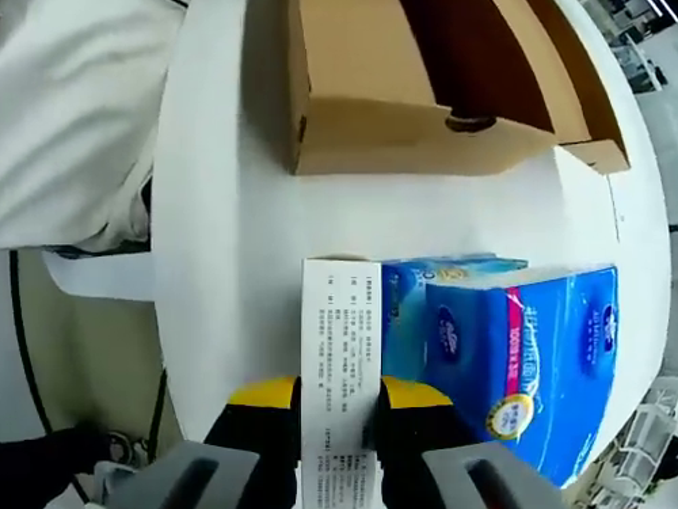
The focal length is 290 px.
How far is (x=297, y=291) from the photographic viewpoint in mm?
180

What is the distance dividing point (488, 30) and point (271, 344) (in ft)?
0.927

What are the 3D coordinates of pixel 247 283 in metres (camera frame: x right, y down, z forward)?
(-0.058, 0.018, 0.173)

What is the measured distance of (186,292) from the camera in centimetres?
16.4

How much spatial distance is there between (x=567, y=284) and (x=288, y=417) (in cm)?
10.6

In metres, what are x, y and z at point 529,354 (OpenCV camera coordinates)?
(0.064, 0.034, 0.076)

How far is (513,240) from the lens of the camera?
8.77 inches

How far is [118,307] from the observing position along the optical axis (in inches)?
29.83

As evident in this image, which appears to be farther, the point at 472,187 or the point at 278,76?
the point at 472,187

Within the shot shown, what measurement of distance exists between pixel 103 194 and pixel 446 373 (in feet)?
1.043

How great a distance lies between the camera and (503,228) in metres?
0.221

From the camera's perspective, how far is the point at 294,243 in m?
0.181

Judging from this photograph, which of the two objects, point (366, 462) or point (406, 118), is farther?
point (406, 118)

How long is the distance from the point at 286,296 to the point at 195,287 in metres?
0.060

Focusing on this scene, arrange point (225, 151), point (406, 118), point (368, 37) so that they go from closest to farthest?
point (406, 118)
point (225, 151)
point (368, 37)

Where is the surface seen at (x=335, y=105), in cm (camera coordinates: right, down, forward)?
(-0.1, -5.8, 10.1)

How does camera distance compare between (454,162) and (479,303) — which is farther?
(454,162)

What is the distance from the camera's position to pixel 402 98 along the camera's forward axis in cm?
10.1

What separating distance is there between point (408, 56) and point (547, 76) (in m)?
0.126

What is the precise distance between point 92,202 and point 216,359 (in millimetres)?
209

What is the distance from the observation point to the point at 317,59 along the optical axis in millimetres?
189

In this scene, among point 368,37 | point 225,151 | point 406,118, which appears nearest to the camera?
point 406,118

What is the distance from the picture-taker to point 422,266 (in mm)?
163
